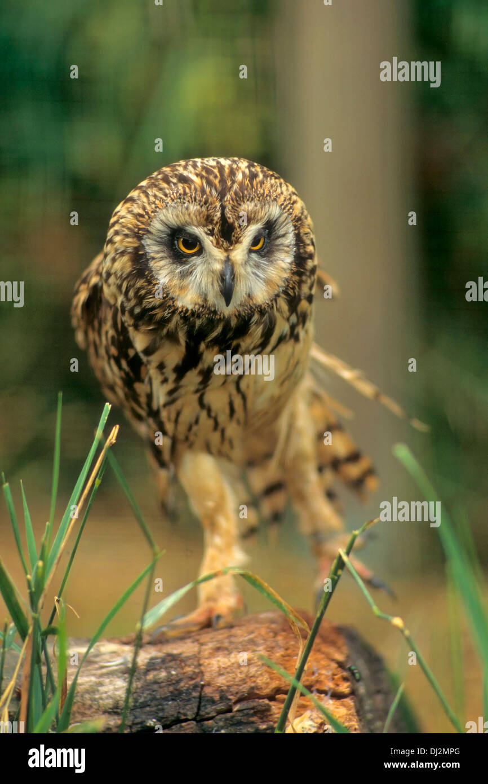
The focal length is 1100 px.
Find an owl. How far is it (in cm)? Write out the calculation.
Position in the image: (221, 357)
Edges: (174, 165), (240, 604)
Span in the image = √((240 − 174)² + (604 − 165)²) = 444 px
Real span ≈ 32.1 cm
Depth = focal length × real span ÷ span in the image = 1100 × 32.1 ÷ 444 = 79.5 cm
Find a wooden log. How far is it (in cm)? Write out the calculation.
Position in the image: (233, 682)
Edges: (68, 682), (385, 679)
Span in the image = √((385 − 68)² + (682 − 679)²) = 317 px
Real span ≈ 20.5 cm
Depth = focal length × real span ÷ span in the image = 1100 × 20.5 ÷ 317 = 71.1 cm
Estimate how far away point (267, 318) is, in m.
0.763
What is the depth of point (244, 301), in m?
0.736
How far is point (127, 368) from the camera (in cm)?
81.5
